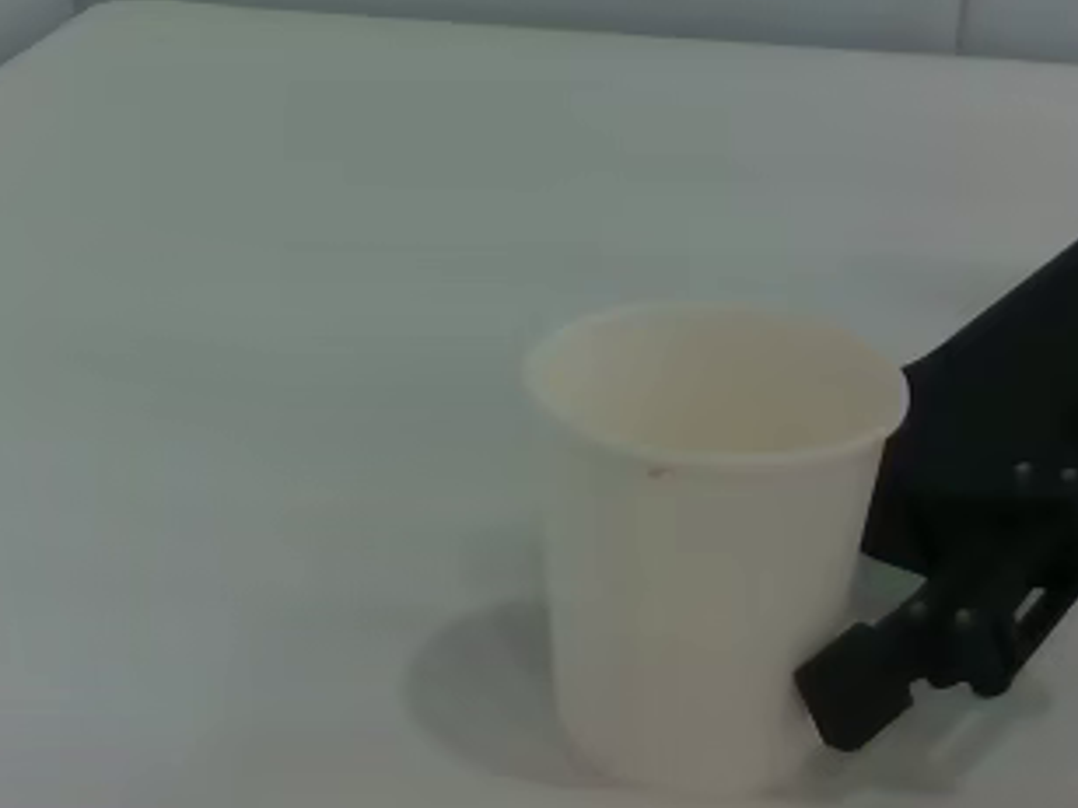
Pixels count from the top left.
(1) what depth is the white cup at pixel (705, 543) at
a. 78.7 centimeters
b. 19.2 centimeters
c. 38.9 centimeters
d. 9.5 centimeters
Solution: c
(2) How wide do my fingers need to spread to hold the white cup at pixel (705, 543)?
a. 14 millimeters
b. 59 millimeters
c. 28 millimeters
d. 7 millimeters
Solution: b
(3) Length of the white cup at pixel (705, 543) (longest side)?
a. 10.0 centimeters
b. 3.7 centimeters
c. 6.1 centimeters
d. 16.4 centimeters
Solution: a
